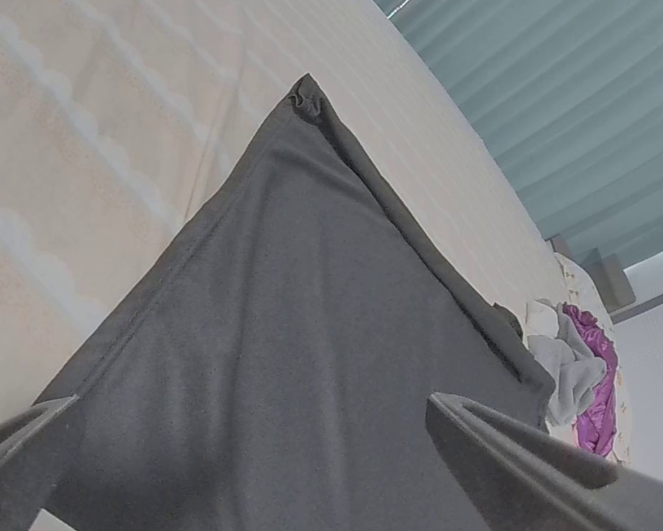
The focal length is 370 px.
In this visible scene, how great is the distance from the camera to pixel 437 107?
945 millimetres

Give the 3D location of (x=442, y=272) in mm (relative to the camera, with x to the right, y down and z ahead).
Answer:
(130, 9, 441)

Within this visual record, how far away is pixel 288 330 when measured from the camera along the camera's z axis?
0.768 feet

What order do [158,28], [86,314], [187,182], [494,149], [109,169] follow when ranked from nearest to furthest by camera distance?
[86,314] < [109,169] < [187,182] < [158,28] < [494,149]

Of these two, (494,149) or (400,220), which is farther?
(494,149)

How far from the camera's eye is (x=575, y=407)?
0.610 m

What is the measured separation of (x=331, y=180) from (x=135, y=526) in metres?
0.295

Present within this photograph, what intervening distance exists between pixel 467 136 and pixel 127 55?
1085 mm

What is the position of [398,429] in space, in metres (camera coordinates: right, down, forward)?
(0.054, 0.126, 0.283)

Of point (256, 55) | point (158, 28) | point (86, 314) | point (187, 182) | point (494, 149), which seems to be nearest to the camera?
point (86, 314)

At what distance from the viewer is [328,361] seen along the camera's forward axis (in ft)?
0.827

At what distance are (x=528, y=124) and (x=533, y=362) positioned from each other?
4.421 ft

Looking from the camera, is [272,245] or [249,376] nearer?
[249,376]

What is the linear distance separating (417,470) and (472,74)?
62.66 inches

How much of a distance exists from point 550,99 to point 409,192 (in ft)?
4.514

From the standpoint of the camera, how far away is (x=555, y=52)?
1.298m

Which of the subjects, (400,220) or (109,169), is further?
(400,220)

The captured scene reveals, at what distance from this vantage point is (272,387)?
0.682 ft

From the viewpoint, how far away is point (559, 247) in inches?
70.12

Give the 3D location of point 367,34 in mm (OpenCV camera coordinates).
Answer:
(100, -527, 778)

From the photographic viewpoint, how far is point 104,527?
0.395 feet

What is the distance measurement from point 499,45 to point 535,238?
78.8 centimetres

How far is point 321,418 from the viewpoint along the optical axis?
0.228 meters
